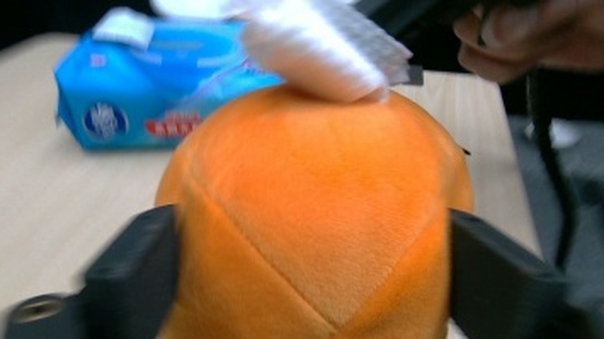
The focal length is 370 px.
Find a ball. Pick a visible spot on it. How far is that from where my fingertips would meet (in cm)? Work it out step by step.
Where the fingertips would meet: at (301, 229), depth ≈ 11.4 cm
Ball: at (319, 247), depth ≈ 7.6 cm
Forward = object depth − fingertip depth = 7.6 − 11.4 = -3.8 cm
Right of the fingertips ≈ 0.0 cm
Down from the fingertips ≈ 0.1 cm
Distance = √(forward² + right² + down²) = √((-3.8)² + 0.0² + 0.1²) = 3.8 cm
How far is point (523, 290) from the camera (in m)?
0.07
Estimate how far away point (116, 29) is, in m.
0.29
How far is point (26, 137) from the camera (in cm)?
33.6
